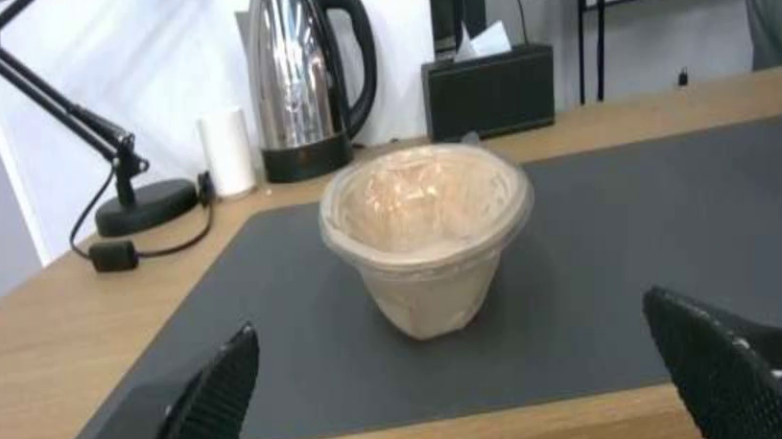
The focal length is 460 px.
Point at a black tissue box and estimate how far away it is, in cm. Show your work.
Location: (497, 94)
Opposite edges: (425, 104), (553, 82)
Size in the image = sqrt((553 - 425)^2 + (104 - 82)^2) = 130 px
True size: about 20.4 cm
Distance from the camera = focal length * true size / size in the image = 460 * 20.4 / 130 = 72.2 cm
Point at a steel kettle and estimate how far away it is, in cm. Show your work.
Location: (309, 121)
Opposite edges: (250, 78), (375, 68)
Size in the image = sqrt((375 - 250)^2 + (78 - 68)^2) = 125 px
True size: about 19.7 cm
Distance from the camera = focal length * true size / size in the image = 460 * 19.7 / 125 = 72.5 cm
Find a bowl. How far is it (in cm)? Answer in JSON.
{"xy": [424, 219], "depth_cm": 40.5}
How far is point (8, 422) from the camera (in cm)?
31.9
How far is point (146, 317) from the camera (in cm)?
41.9
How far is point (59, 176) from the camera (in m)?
0.904
